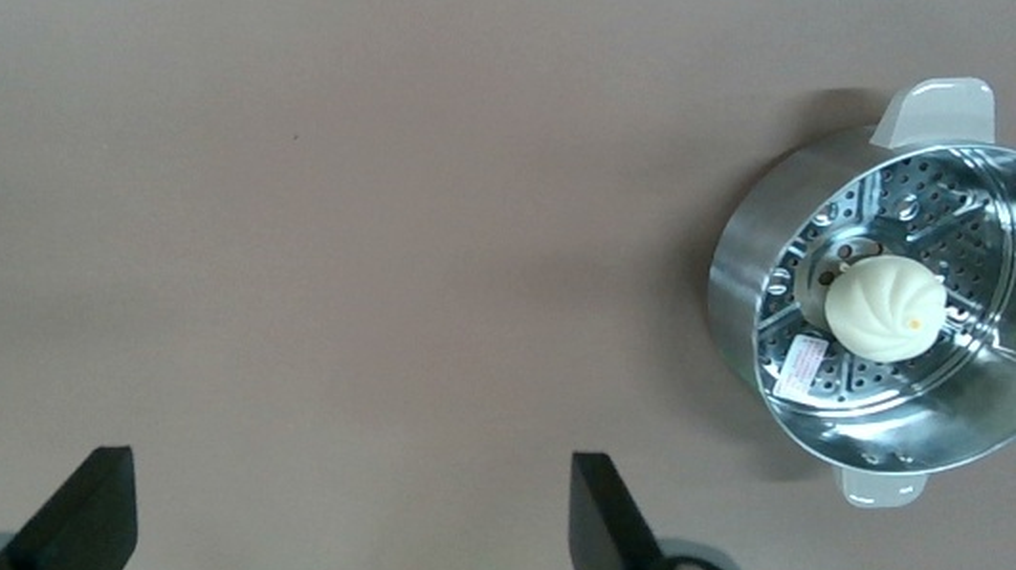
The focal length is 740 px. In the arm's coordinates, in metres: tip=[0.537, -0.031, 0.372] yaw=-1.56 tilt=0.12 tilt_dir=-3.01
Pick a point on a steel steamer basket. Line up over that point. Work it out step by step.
Steel steamer basket: at (749, 293)
Spot straight below the gripper: (380, 159)
Offset right in the image ≈ 0.246 m
Offset up in the image ≈ -0.084 m
Image right, in the arm's axes = (cos(yaw), sin(yaw)) = (cos(-1.56), sin(-1.56)) = (0.011, -1.000)
Image up, in the arm's axes = (-sin(yaw), cos(yaw)) = (1.000, 0.011)
Move = offset right × image right + offset up × image up = 0.246 × (0.011, -1.000) + (-0.084) × (1.000, 0.011) = (-0.081, -0.247) m
Target = tip + move = (0.537, -0.031) + (-0.081, -0.247) = (0.456, -0.278) m
Distance to move = √((-0.081)² + (-0.247)²) = 0.260 m
Lined up before moving (within 0.02 m)? 0.260 ≥ 0.02, so no
